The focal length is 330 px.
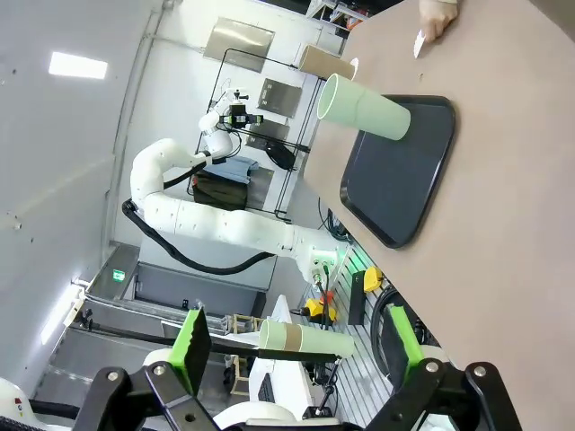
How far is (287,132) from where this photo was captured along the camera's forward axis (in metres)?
4.19

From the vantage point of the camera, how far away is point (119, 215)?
439.6cm

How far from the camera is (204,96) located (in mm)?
3924

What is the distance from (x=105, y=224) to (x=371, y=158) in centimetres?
446.2

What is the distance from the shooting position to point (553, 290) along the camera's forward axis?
0.23 meters

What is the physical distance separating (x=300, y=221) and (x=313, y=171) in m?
2.99

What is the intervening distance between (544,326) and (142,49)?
460.3cm

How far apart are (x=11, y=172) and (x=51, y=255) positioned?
1139 millimetres

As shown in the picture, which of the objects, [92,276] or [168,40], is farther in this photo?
[92,276]

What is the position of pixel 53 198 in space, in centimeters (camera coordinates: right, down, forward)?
(-230.7, -25.3, 256.9)

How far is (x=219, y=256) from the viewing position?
4.62m

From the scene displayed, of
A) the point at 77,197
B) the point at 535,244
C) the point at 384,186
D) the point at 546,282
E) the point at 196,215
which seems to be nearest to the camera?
the point at 546,282

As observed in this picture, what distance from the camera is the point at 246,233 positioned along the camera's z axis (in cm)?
94.7

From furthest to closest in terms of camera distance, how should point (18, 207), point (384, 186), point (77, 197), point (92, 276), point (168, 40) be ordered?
point (92, 276), point (168, 40), point (77, 197), point (18, 207), point (384, 186)

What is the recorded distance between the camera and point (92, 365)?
9.032 ft

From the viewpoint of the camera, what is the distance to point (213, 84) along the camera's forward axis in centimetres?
388.5

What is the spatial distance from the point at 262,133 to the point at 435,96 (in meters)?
3.86

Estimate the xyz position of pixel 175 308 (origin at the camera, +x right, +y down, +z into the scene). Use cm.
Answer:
(-183.2, 132.9, 485.1)

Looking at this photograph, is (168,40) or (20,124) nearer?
(20,124)

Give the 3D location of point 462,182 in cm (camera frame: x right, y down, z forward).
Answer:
(23.4, -5.8, 40.0)

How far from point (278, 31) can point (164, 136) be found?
2043 mm

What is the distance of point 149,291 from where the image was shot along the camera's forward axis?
473.1 cm

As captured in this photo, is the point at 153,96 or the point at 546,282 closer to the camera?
the point at 546,282
